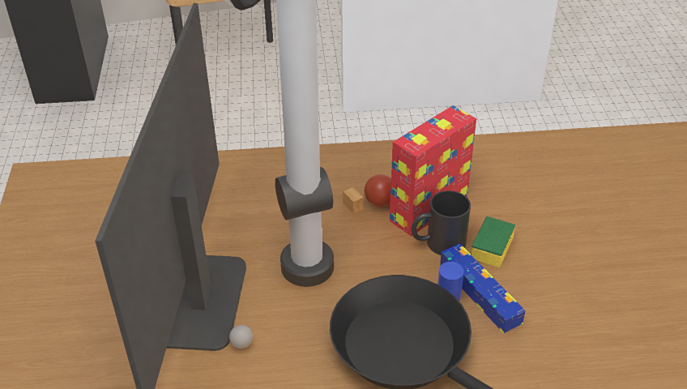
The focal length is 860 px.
Looking at this photo, would you say the box at (x=430, y=164) is nearer to the camera than the spot at pixel (x=118, y=304)? Answer: no
Which is more close to camera, the monitor at (x=168, y=224) or the block at (x=353, y=200)? Answer: the monitor
The monitor at (x=168, y=224) from the box at (x=430, y=164), distance? A rough figure will do. Answer: 0.5 m
Which one is more distant from the lens: the spot at pixel (x=320, y=61) or the ball at (x=378, y=190)? Answer: the spot at pixel (x=320, y=61)
Is the gap between the camera and the spot at pixel (x=292, y=235) smaller than 0.8 m? Answer: no
please estimate depth for the spot at pixel (x=115, y=18)
A rough figure will do. Answer: 3.7 m
How far off is the spot at pixel (x=494, y=258) from whoever took this picture? A rough figure will do. Answer: 1.6 m
Let me know the depth of the spot at pixel (x=111, y=233). A rough figure will do. Answer: 1.1 m
